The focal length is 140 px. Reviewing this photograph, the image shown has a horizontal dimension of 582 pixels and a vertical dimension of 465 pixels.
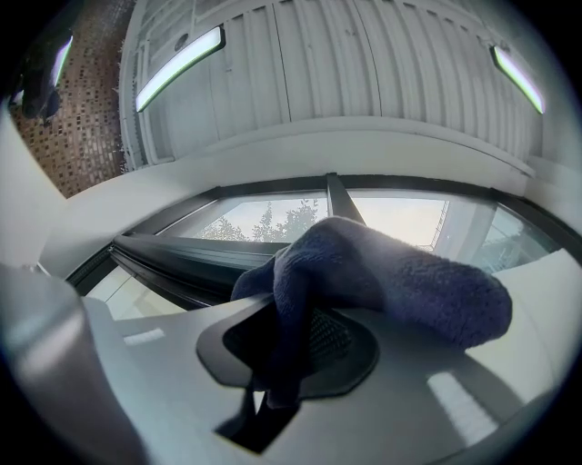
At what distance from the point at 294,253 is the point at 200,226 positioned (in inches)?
40.99

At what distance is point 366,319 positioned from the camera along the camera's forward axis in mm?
61

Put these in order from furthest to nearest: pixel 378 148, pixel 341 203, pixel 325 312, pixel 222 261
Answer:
1. pixel 378 148
2. pixel 341 203
3. pixel 222 261
4. pixel 325 312

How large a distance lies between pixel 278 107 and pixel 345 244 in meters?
1.323

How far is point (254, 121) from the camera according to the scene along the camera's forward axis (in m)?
1.004

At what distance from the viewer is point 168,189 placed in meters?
0.683

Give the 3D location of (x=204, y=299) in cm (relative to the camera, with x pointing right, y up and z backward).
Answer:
(-11.3, -9.2, -14.9)

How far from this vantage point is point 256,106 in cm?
93.6

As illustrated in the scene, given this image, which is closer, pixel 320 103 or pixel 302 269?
pixel 302 269

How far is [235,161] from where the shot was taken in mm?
977

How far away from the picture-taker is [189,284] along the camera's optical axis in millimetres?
172

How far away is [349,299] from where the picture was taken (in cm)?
8.2

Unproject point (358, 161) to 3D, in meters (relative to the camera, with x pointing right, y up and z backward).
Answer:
(0.446, 0.449, -0.803)

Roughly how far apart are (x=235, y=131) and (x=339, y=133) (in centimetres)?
93.6

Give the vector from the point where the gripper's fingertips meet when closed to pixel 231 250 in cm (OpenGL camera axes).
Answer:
(-7.7, 2.3, -7.4)

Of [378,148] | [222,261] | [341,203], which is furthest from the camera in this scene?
[378,148]

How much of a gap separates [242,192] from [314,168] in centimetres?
58.0

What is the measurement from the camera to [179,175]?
74.9 centimetres

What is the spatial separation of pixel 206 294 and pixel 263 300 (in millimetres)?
124

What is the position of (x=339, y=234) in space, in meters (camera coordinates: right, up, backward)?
(0.030, -0.004, -0.083)

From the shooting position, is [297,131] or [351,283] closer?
[351,283]

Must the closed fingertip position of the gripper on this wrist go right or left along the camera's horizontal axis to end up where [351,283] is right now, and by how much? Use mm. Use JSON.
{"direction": "right", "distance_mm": 46}

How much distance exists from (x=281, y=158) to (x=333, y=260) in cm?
97.3

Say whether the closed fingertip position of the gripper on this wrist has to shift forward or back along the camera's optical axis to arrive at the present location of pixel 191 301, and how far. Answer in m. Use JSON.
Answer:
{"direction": "forward", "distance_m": 0.041}

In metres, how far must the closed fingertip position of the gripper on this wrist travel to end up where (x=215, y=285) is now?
0.107

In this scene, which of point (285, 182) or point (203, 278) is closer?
point (203, 278)

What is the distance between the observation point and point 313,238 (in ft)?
0.297
